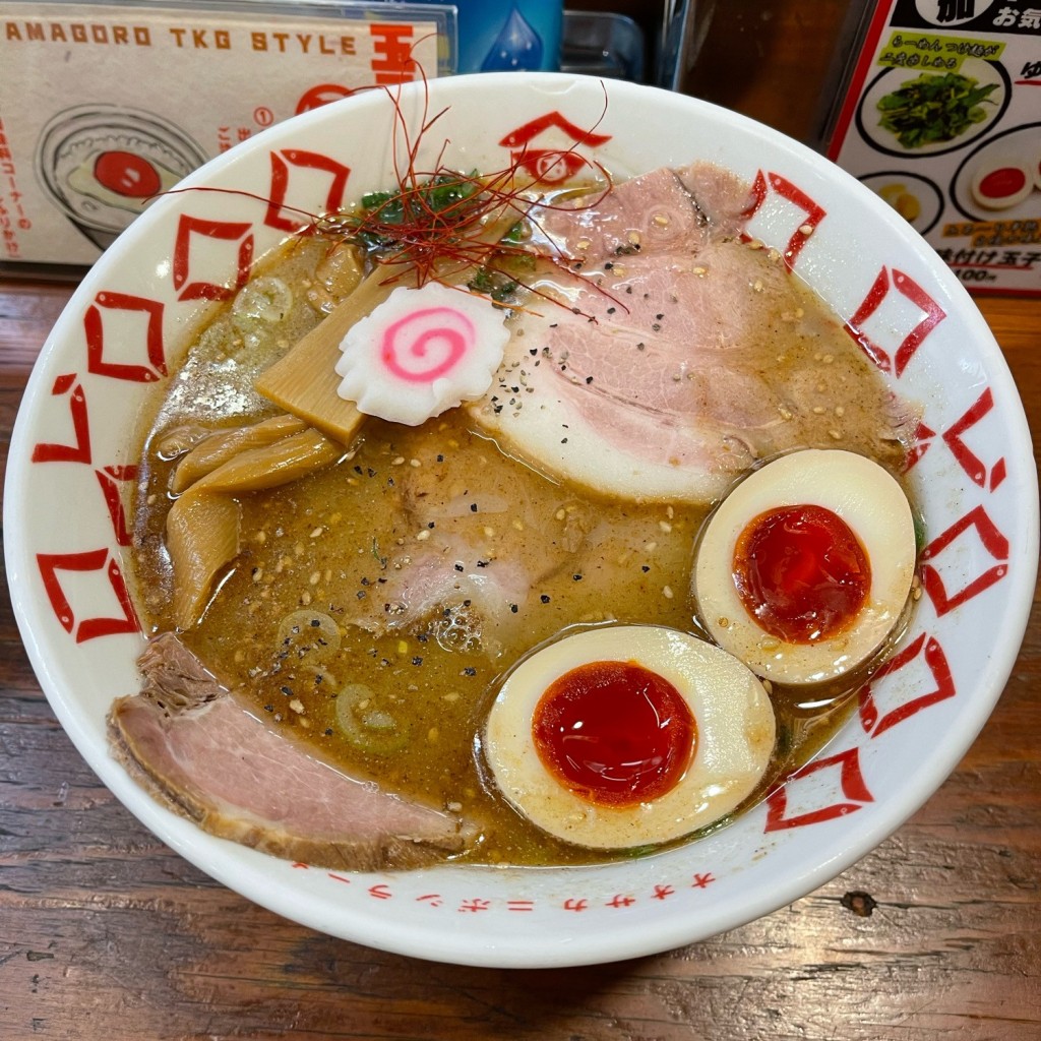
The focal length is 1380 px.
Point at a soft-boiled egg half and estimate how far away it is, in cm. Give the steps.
Location: (629, 736)
Edge pixels: (485, 746), (775, 724)
Span in the image = √((775 - 485)² + (746 - 724)²) = 291 px
Real span ≈ 5.4 cm
Depth = focal length · real span / span in the image = 1380 · 5.4 / 291 = 25.6 cm
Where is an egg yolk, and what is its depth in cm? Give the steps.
Location: (613, 732)
Edge pixels: (534, 713), (692, 752)
Span in the image = √((692 - 534)² + (752 - 713)²) = 163 px
Real span ≈ 3.1 cm
Depth = focal length · real span / span in the image = 1380 · 3.1 / 163 = 26.2 cm
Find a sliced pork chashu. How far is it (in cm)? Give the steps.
Location: (677, 352)
Edge pixels: (514, 330), (905, 411)
Span in the image = √((905 - 514)² + (411 - 330)²) = 399 px
Real span ≈ 8.8 cm
Depth = focal length · real span / span in the image = 1380 · 8.8 / 399 = 30.4 cm
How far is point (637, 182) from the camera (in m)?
0.31
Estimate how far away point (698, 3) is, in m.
0.31
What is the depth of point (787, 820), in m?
0.25
